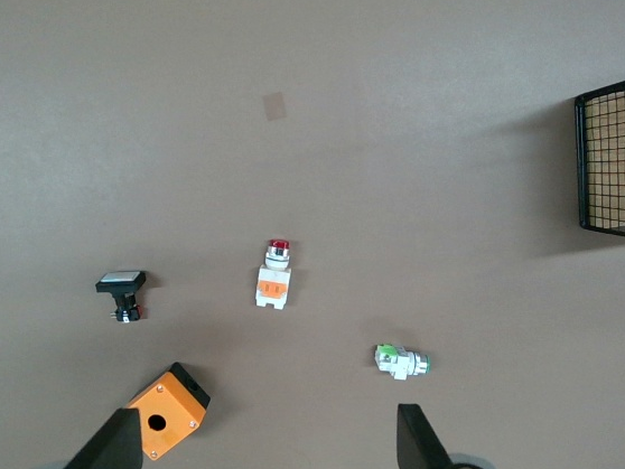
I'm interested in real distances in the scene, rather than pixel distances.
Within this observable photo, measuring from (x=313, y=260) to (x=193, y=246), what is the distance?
149mm

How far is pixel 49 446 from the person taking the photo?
569mm

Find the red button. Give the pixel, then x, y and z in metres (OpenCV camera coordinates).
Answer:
[273, 278], at (-0.047, 0.053, 0.517)

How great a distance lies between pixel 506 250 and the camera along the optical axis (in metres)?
0.539

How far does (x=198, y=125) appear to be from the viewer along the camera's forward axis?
0.510 m

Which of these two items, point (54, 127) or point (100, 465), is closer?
point (100, 465)

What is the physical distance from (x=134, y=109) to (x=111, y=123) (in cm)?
3.3

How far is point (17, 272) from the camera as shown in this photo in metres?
0.533

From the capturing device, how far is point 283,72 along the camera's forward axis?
1.652 ft

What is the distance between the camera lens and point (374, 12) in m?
0.496

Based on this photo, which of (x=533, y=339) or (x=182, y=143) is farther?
(x=533, y=339)

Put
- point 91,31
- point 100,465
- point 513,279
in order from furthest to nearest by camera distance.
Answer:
point 513,279, point 91,31, point 100,465

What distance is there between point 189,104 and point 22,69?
197 mm

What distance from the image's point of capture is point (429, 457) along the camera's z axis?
4.49 inches

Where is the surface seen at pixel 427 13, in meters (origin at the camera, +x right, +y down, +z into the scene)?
(0.128, -0.246, 0.497)

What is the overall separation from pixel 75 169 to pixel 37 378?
0.934 ft

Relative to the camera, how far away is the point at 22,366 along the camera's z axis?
21.71 inches

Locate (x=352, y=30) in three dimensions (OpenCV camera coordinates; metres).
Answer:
(0.044, -0.229, 0.498)
